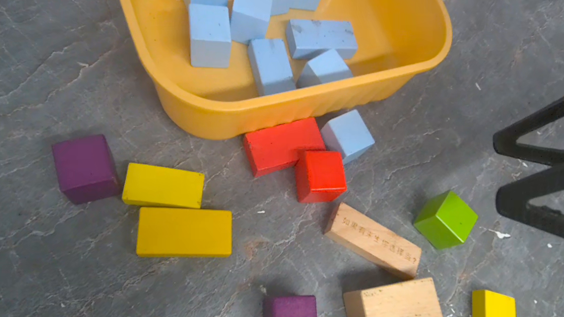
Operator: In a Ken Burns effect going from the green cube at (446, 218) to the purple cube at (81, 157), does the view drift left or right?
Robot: left
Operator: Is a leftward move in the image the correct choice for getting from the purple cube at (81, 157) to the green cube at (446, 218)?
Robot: no
